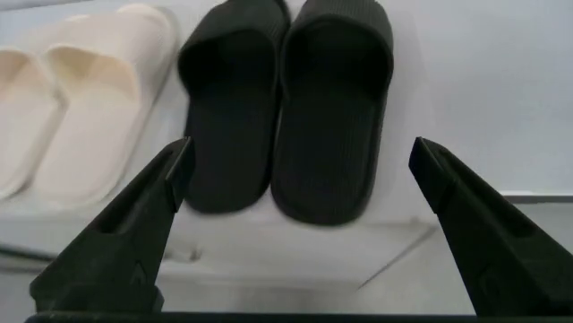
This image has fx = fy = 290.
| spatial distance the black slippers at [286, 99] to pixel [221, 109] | 62 millimetres |
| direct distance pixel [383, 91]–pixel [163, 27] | 243 millimetres |
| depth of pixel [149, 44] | 293 millimetres |
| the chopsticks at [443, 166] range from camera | not in this picture |
